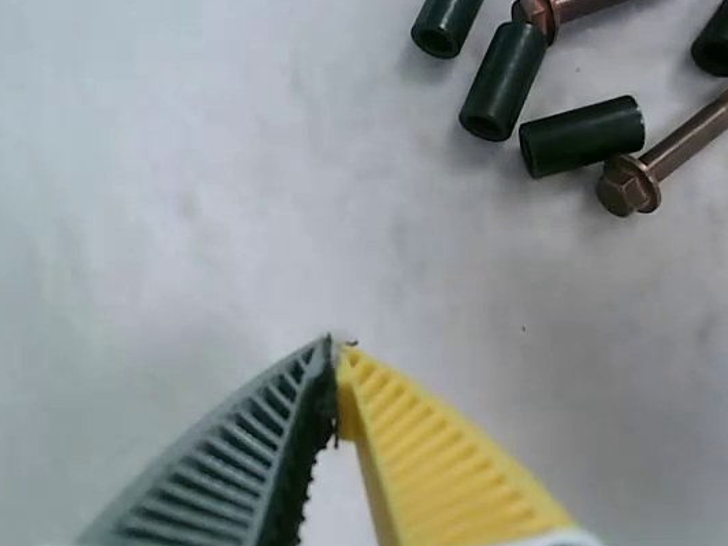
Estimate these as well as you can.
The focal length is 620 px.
Compute the depth of the spot at 678,386 in camera coordinates. In meters, please. About 0.170 m.
Out of the sleeves at 501,80 and the spot at 493,522, which one is the farther away? The sleeves at 501,80.
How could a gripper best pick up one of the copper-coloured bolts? Grip it across the shaft.
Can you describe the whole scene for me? A gripper with one dark grey finger and one yellow finger reaches in from the bottom, with its ribbed fingertips together. Beyond it, several dark green hollow cylinders and copper-coloured bolts lie on a pale surface towards the upper right. The left side of the surface is mostly empty.
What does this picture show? It shows a two-fingered gripper over a pale surface with dark green tubes and copper-coloured bolts scattered on it.
